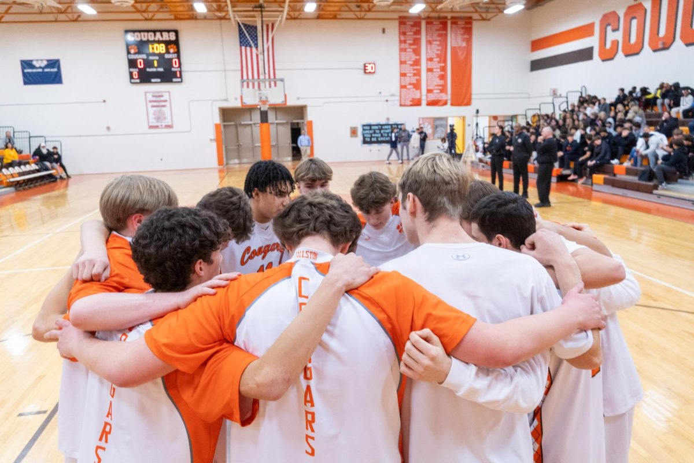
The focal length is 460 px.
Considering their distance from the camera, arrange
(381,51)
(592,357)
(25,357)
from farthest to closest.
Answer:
(381,51) → (25,357) → (592,357)

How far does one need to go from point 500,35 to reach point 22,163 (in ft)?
69.8

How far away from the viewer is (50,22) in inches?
766

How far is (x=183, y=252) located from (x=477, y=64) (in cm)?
2357

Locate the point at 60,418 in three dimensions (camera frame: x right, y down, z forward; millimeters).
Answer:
(-1112, 724, 1791)

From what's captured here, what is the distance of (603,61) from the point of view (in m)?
18.2

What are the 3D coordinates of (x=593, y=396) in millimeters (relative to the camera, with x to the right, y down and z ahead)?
(868, 580, 1627)

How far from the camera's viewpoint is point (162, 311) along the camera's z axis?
51.8 inches

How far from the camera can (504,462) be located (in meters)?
1.31

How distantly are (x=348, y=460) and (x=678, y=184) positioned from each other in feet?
41.0

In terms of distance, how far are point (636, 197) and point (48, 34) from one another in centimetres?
2263

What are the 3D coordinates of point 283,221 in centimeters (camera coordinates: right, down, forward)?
(-20, -3, 145)

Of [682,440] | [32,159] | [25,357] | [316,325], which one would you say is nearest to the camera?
[316,325]

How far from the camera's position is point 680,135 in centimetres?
1109

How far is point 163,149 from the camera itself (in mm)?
21203

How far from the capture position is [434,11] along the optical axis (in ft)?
69.7

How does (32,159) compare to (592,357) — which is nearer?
(592,357)

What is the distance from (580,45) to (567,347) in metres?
21.8

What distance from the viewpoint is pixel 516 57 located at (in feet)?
74.4

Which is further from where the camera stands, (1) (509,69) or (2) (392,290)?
(1) (509,69)

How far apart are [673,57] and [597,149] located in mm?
4931

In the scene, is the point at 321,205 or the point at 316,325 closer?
the point at 316,325

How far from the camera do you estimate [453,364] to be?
1.16 m
